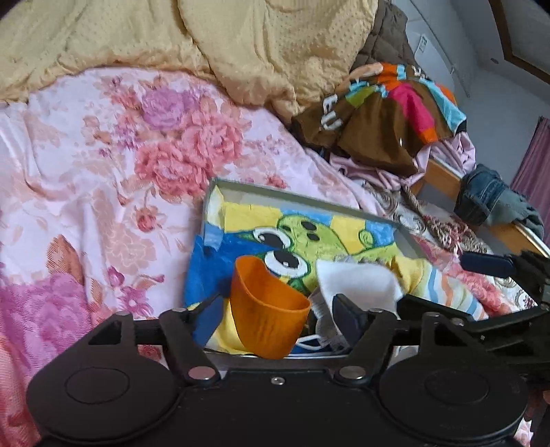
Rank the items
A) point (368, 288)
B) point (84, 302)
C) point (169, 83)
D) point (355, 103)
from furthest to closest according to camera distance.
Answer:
point (355, 103) > point (169, 83) > point (368, 288) > point (84, 302)

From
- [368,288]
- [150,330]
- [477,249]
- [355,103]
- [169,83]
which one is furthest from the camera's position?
[355,103]

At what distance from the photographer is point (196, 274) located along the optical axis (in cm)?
19.4

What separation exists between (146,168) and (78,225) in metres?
0.20

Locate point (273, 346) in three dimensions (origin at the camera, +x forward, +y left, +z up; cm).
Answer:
(16.2, 0.3, -7.3)

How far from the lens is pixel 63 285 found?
0.14 m

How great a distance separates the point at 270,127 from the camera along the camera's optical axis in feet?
1.85

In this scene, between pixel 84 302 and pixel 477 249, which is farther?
pixel 477 249

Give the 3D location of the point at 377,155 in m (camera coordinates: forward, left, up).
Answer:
(0.526, -0.223, 0.183)

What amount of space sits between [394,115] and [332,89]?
203 millimetres

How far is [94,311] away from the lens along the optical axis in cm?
14.5

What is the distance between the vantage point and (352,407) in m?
0.05

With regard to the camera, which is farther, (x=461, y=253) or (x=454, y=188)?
(x=454, y=188)

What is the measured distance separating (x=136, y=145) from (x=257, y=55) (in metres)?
0.52

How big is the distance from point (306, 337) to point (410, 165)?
483 millimetres

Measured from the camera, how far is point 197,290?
0.604 feet

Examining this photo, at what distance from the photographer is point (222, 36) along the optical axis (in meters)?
0.54

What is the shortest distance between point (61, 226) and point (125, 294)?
3.78 inches

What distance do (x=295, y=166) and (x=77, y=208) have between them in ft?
1.40

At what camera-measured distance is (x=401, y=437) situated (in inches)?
1.41

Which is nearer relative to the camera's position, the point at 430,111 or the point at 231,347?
the point at 231,347

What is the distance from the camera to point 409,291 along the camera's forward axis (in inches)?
9.56

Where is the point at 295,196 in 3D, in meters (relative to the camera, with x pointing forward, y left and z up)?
(0.387, -0.027, 0.062)
